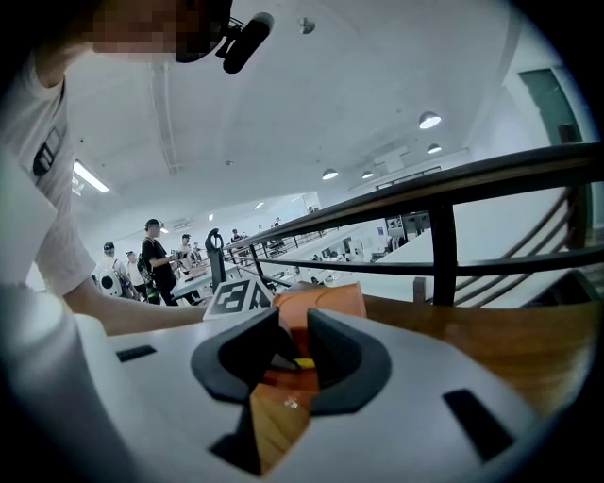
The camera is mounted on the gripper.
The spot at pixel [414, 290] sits 1.4 m from the camera.
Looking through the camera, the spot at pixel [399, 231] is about 6.2 m away.
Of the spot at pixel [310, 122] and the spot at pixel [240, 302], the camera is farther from the spot at pixel [310, 122].
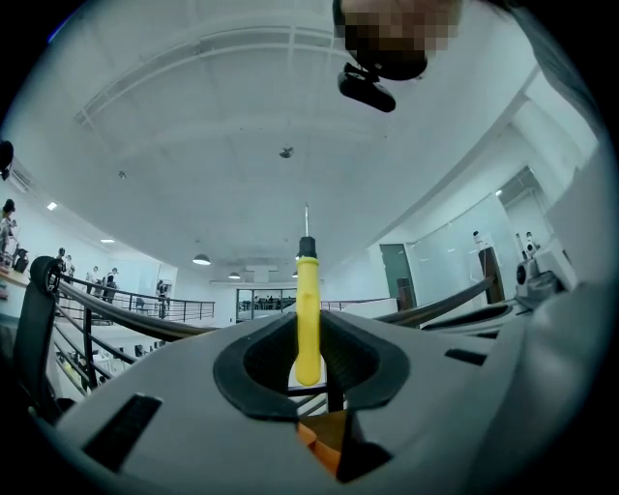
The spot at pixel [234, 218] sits 3.8 m from the camera.
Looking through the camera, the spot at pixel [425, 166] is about 1.5 m away.
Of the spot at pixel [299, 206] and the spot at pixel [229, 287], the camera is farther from the spot at pixel [229, 287].
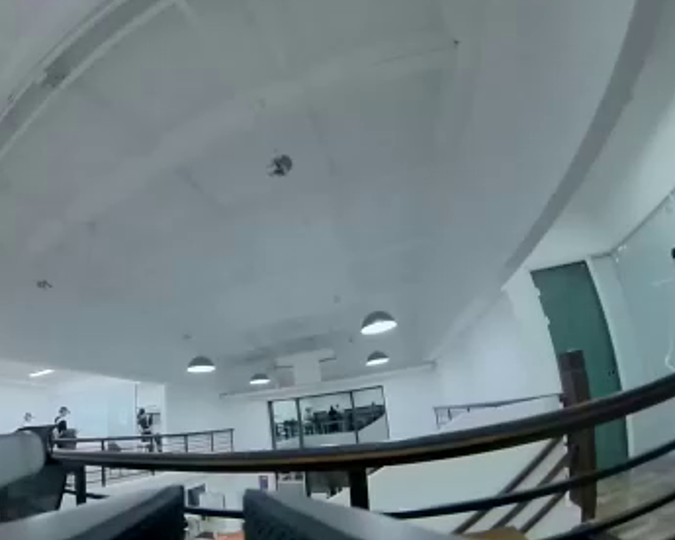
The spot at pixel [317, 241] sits 4.2 m from the camera.
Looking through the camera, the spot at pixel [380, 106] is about 2.8 m away.
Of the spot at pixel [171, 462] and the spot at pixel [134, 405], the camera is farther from the spot at pixel [134, 405].
